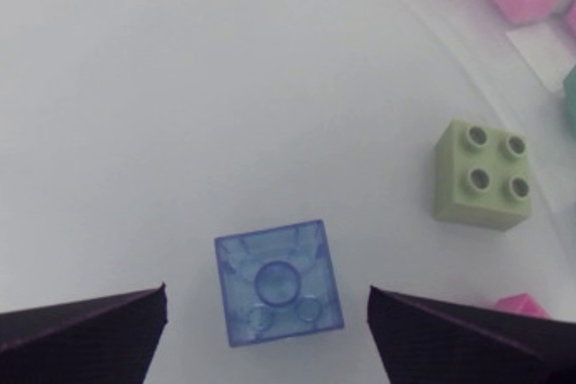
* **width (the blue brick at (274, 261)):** 0.03m.
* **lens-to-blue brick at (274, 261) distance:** 0.11m.
